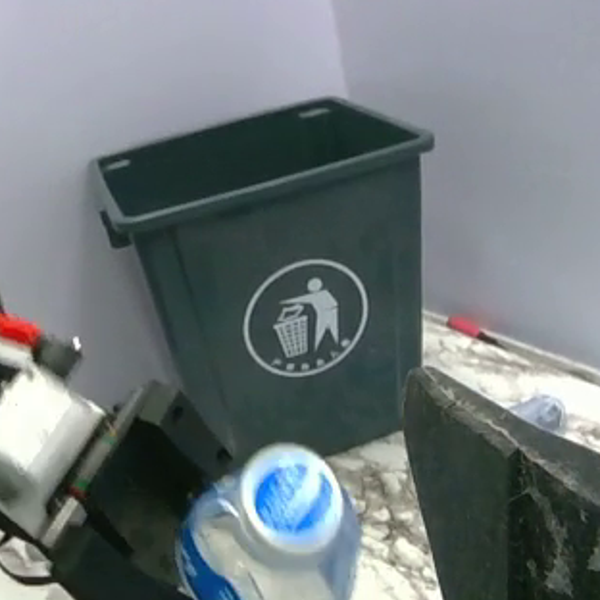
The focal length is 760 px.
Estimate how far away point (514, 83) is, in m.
0.843
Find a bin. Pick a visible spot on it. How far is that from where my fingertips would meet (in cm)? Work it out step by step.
Where the fingertips would meet: pixel (178, 387), depth ≈ 14.9 cm
Bin: pixel (272, 224), depth ≈ 70.0 cm
Forward = object depth - fingertip depth = 70.0 - 14.9 = 55.1 cm
Right of the fingertips ≈ 6.5 cm
Down from the fingertips ≈ -7.9 cm
Straight-line distance = sqrt(forward^2 + right^2 + down^2) = sqrt(55.1^2 + 6.5^2 + (-7.9)^2) = 56.0 cm
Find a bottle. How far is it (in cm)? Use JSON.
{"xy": [268, 550], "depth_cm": 24.2}
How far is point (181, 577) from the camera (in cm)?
29.0
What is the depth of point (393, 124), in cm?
78.1
